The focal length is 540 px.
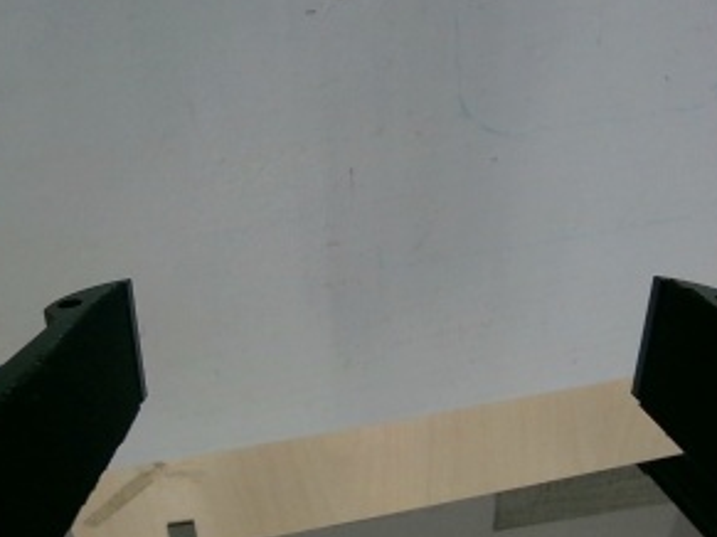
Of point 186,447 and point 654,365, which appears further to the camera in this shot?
point 186,447

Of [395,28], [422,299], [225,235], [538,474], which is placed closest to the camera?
[395,28]

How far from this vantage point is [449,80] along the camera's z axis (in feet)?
0.972

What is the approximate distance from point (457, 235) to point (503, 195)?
0.121 ft

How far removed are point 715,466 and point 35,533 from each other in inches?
3.94

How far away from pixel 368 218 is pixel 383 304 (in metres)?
0.060

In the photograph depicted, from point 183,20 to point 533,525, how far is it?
1.748 metres

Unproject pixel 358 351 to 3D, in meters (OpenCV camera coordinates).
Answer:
(0.000, 0.055, 0.359)

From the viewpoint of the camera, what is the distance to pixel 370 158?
1.005 feet

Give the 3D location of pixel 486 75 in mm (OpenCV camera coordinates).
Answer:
(71, -107, 300)

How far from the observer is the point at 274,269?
0.323 meters

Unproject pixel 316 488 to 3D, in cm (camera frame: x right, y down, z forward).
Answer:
(-3.5, 17.9, 43.5)

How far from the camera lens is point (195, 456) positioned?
0.398 meters

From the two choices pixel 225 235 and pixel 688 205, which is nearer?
pixel 225 235

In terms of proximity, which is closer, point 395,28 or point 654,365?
point 654,365

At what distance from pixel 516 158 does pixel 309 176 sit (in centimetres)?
12.4

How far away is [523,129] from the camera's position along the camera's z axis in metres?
0.317

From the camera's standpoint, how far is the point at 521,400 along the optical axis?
43.3 centimetres

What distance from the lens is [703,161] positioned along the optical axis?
1.151 ft

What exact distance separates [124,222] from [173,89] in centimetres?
7.9

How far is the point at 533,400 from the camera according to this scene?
1.428 ft

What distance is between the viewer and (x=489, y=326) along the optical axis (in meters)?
0.372

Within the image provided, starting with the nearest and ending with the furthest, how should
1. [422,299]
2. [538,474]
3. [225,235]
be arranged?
[225,235] < [422,299] < [538,474]
